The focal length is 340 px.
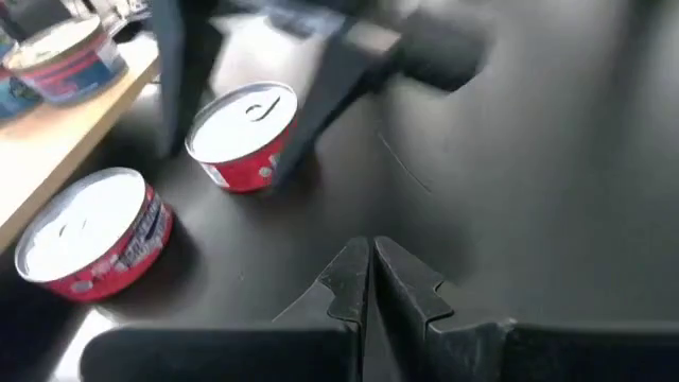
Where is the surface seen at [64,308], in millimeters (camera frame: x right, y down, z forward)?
(-177, 72, 216)

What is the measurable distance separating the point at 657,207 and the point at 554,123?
73mm

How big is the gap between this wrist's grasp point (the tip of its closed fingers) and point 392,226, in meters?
0.087

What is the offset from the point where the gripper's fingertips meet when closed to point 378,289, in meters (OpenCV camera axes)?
(0.000, 0.006, -0.017)

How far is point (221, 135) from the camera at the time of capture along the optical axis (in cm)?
23.9

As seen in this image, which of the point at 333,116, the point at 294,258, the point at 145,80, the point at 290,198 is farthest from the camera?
the point at 145,80

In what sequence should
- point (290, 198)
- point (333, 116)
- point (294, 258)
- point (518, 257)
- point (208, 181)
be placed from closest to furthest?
point (333, 116) < point (518, 257) < point (294, 258) < point (290, 198) < point (208, 181)

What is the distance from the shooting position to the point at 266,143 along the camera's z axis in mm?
218

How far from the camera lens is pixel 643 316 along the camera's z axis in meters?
0.138

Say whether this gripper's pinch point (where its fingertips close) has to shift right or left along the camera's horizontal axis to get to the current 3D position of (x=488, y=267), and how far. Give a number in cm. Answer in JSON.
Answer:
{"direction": "right", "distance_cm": 6.1}

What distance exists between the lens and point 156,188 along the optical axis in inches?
10.72

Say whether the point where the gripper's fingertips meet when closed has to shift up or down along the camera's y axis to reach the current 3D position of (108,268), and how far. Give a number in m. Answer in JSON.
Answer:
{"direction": "down", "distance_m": 0.024}

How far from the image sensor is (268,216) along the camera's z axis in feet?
0.731

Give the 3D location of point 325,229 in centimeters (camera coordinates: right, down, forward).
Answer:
(-1.0, 2.1, 20.5)

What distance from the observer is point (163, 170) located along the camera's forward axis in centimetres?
28.5

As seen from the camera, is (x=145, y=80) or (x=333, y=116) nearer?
(x=333, y=116)

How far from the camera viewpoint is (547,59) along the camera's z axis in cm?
25.3

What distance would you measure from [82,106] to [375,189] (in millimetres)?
277

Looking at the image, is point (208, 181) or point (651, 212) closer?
point (651, 212)

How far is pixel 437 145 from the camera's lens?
22.5 cm

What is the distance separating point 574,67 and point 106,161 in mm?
395

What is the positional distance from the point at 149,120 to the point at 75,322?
0.210 metres

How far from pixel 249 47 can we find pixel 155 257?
0.905 ft

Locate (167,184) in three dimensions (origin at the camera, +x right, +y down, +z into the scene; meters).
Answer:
(-0.139, -0.008, 0.272)

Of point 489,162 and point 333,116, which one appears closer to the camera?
point 333,116

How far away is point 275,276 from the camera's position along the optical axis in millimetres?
193

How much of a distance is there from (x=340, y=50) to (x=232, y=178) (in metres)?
0.130
